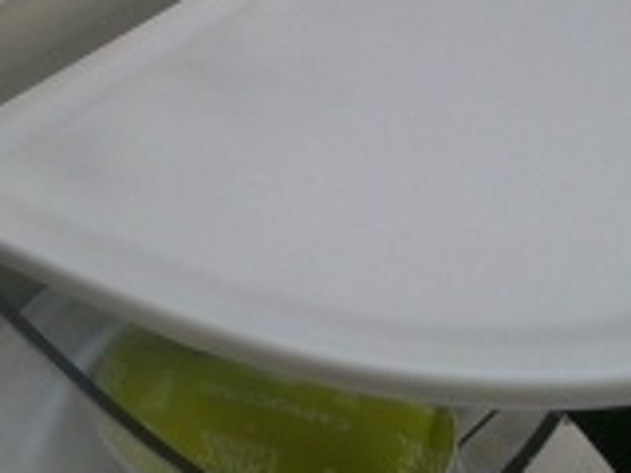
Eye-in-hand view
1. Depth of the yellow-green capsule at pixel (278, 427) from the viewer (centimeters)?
That's 12 cm.
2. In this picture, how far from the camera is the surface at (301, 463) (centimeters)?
The camera is 12 cm from the surface at (301, 463).
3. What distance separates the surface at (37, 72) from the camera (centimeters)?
The camera is 10 cm from the surface at (37, 72).
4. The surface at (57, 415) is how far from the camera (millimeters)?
Approximately 139 mm.
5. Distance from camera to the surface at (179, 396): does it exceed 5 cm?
yes
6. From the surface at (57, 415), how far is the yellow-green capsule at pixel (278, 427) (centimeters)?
Close to 4 cm.
